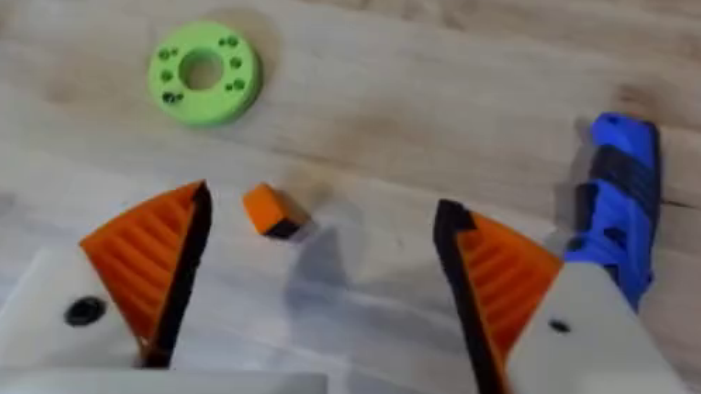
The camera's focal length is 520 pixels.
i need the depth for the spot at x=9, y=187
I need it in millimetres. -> 412 millimetres from the camera.
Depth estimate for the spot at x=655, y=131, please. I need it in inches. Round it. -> About 14 inches.
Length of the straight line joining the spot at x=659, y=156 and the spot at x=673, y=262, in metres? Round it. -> Approximately 0.08 metres.
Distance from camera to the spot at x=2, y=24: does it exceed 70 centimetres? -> no
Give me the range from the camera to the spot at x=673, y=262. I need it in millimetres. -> Close to 385 millimetres.
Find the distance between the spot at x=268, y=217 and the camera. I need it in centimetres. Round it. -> It's about 35 centimetres away.
